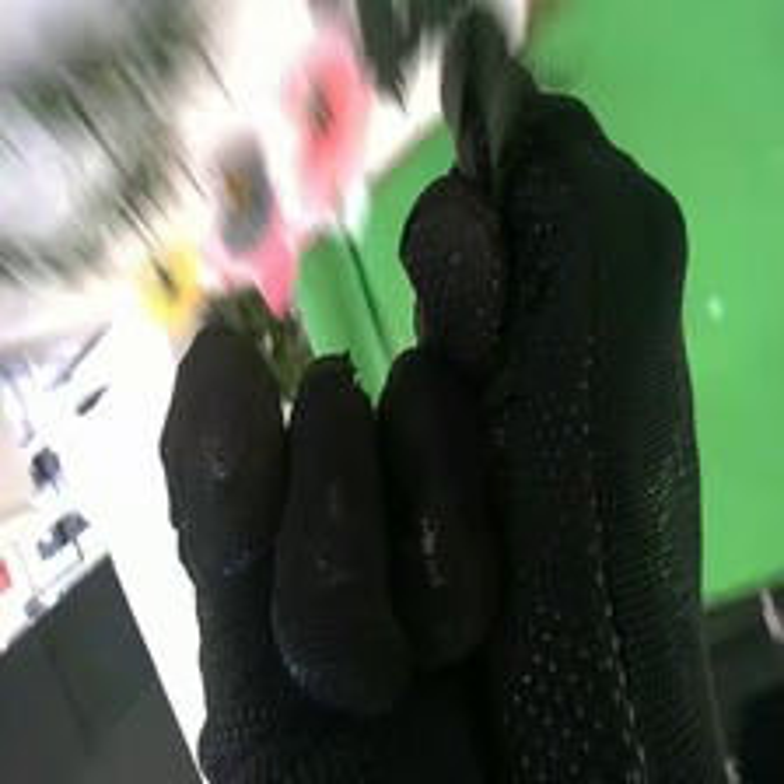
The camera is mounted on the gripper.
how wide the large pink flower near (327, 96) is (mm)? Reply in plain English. A gripper closing on the large pink flower near (327, 96) needs an opening of about 38 mm.
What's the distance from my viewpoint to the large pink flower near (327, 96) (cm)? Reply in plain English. The distance between the lens and the large pink flower near (327, 96) is 20 cm.
